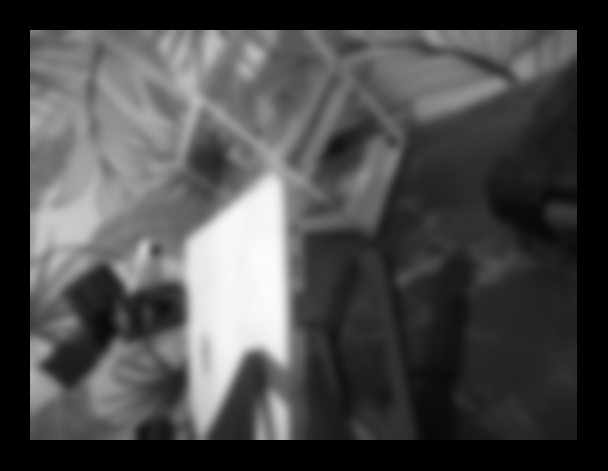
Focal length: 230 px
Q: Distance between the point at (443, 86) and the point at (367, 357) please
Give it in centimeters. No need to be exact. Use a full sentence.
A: The actual distance between the point at (443, 86) and the point at (367, 357) is close to 45 centimeters.
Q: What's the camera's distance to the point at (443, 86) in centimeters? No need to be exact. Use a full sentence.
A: From the viewpoint of this photo, the point at (443, 86) is 44 centimeters away.
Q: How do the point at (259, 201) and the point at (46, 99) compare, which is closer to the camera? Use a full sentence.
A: For the point at (259, 201) versus the point at (46, 99), closer to the camera is the point at (259, 201).
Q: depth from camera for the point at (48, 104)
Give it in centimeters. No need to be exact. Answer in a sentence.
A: The camera's distance to the point at (48, 104) comes out to 54 centimeters.
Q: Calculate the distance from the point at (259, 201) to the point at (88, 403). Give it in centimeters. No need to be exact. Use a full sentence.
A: The estimated distance from the point at (88, 403) to the point at (259, 201) is 89 centimeters.
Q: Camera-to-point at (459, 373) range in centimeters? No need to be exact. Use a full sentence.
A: The z-distance from the camera to the point at (459, 373) is 25 centimeters.
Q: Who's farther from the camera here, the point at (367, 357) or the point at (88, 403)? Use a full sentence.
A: Between the point at (367, 357) and the point at (88, 403), the object deeper in the scene is the point at (88, 403).
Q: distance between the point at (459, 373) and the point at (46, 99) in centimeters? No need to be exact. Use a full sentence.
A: From the point at (459, 373) to the point at (46, 99) it is 101 centimeters.
